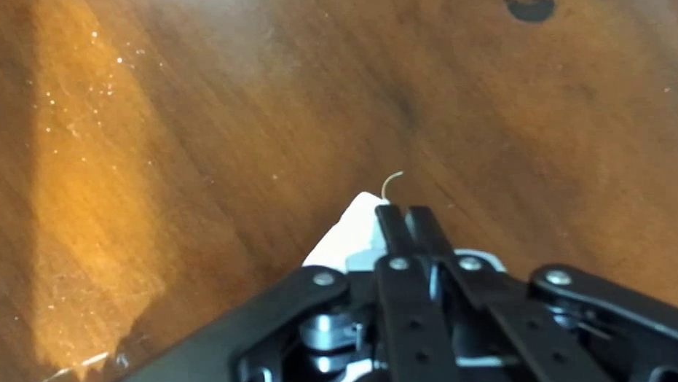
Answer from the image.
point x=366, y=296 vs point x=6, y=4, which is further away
Point x=6, y=4.
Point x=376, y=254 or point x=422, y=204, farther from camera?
Point x=422, y=204.
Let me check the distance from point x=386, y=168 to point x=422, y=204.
1.8 cm.
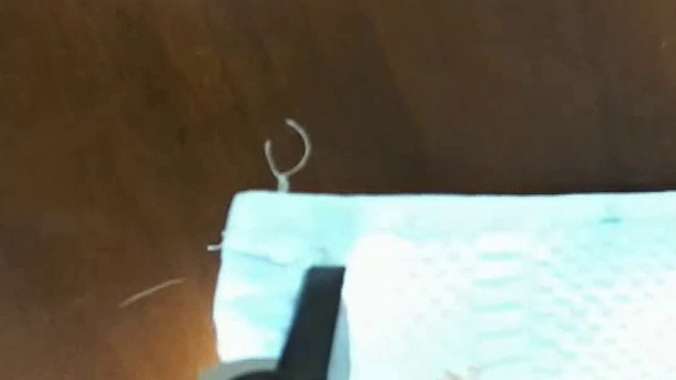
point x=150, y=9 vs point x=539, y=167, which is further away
Point x=539, y=167.
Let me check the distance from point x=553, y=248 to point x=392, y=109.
4.7 cm.
